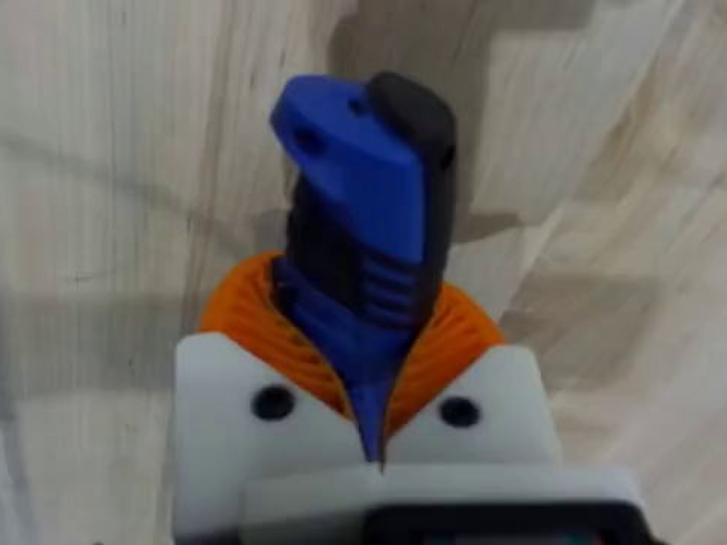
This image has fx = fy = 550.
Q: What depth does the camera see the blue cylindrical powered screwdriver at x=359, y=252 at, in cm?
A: 15.6 cm
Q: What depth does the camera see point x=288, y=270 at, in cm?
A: 17.2 cm
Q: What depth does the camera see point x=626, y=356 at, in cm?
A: 25.8 cm
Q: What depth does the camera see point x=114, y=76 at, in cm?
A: 18.9 cm
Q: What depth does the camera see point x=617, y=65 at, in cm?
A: 18.1 cm
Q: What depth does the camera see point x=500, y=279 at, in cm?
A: 23.5 cm
